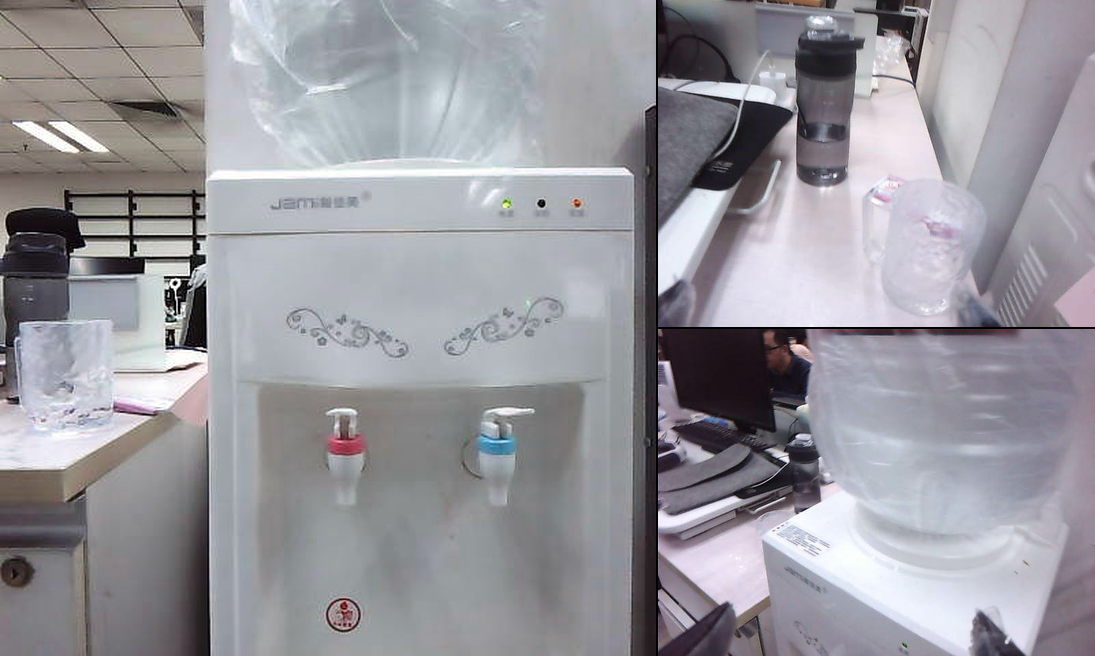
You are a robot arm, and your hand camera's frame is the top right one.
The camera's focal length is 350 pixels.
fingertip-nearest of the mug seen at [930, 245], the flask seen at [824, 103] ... the mug
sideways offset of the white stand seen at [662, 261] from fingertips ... left: 14.0 cm
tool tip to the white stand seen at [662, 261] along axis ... 12.9 cm
